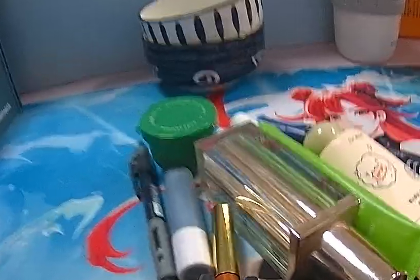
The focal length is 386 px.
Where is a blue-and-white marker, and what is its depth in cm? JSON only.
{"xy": [185, 227], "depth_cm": 19.3}
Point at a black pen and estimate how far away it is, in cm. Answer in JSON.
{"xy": [151, 202], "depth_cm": 22.3}
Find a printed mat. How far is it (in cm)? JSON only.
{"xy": [7, 186], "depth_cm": 26.1}
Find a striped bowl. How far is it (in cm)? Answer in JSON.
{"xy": [205, 27], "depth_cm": 28.5}
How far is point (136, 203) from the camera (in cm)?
23.5
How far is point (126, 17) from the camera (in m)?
0.367
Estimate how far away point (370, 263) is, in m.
0.149
